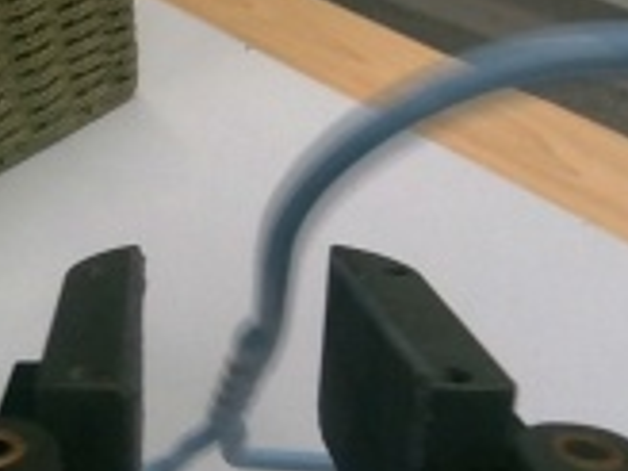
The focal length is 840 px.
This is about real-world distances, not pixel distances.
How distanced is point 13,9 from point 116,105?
87 millimetres

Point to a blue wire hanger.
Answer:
(499, 63)

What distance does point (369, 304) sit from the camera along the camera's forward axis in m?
0.091

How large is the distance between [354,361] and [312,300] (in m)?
0.252

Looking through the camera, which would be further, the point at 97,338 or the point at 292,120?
the point at 292,120

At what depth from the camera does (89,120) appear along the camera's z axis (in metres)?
0.408

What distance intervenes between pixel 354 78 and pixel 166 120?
125 millimetres

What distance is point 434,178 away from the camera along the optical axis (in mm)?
408

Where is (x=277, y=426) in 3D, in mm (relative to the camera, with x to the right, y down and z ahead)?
(-14, 69, 300)

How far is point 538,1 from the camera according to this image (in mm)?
1785

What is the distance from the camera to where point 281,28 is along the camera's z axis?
52.1cm

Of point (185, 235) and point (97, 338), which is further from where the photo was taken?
point (185, 235)

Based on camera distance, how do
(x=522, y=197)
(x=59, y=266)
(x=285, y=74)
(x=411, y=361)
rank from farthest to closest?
(x=285, y=74), (x=522, y=197), (x=59, y=266), (x=411, y=361)

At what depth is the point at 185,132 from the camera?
1.355 ft

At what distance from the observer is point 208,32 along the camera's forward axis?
0.476 m

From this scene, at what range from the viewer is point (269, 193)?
38.9 cm

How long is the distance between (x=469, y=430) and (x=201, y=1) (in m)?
0.493

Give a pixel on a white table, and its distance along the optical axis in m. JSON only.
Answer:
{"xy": [576, 300], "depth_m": 0.364}

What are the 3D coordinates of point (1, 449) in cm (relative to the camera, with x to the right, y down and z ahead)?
(-2.6, 1.8, 6.6)
